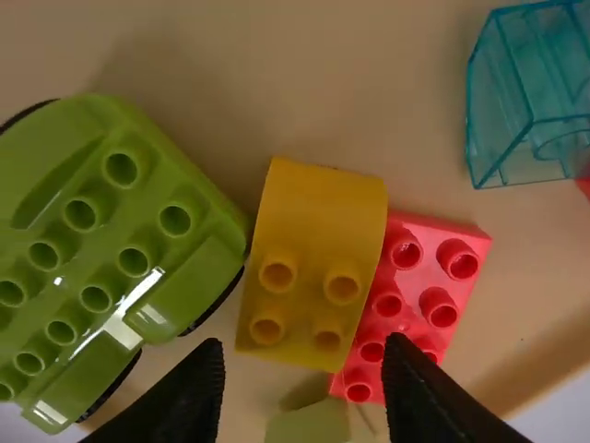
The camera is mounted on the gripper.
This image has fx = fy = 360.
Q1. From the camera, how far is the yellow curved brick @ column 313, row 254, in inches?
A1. 4

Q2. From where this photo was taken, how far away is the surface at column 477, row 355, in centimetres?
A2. 12

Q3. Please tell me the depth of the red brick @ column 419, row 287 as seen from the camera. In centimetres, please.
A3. 10

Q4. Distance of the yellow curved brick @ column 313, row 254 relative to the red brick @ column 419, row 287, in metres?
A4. 0.03

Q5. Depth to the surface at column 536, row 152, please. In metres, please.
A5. 0.09

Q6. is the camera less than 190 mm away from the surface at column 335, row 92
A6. yes

